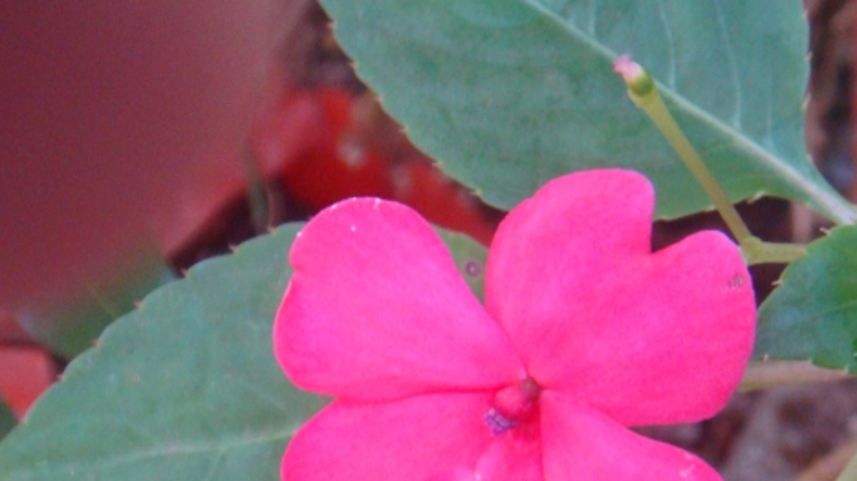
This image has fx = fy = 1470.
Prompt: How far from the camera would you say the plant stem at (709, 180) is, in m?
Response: 0.126m

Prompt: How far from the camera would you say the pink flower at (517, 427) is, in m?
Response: 0.118m

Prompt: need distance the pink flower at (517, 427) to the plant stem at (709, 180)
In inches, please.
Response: 1.1in

